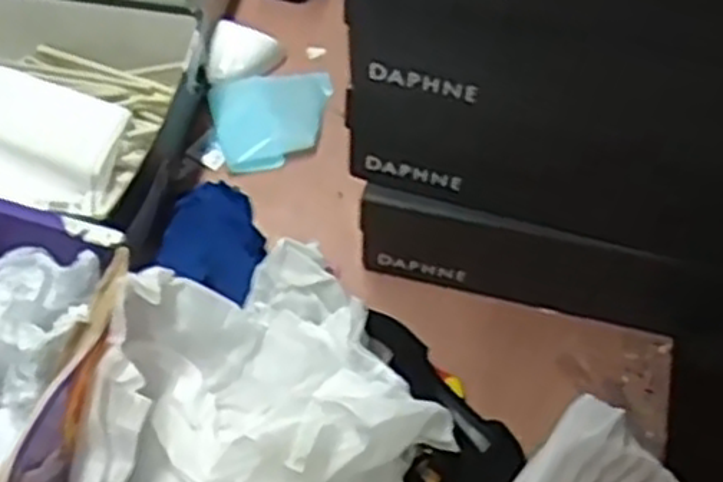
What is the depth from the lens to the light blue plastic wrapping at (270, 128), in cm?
87.4
